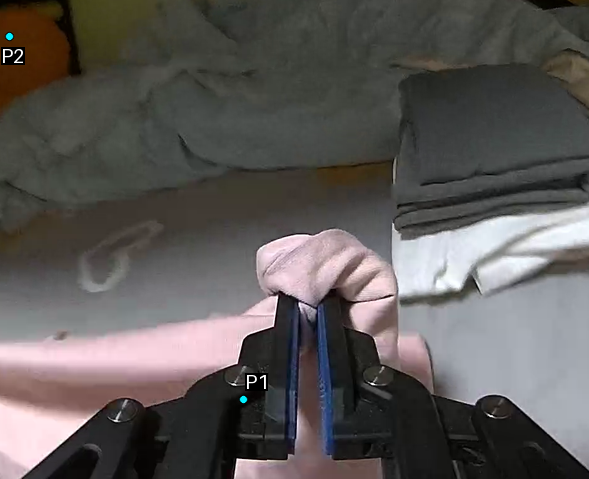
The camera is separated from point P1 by 79 millimeters.
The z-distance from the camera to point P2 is 734 millimeters.
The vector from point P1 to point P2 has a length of 1175 millimeters.
